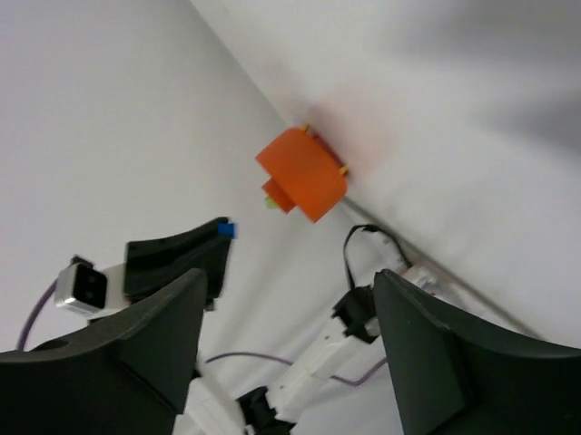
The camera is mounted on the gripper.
### Which one is less deep in the scene, point [560, 114] or point [474, 119]?
A. point [560, 114]
B. point [474, 119]
A

### is point [375, 375] more distant from the lens than point [487, 275]
A. No
B. Yes
B

### Which is closest to the camera between point [420, 78] and point [375, 213]?
A. point [375, 213]
B. point [420, 78]
B

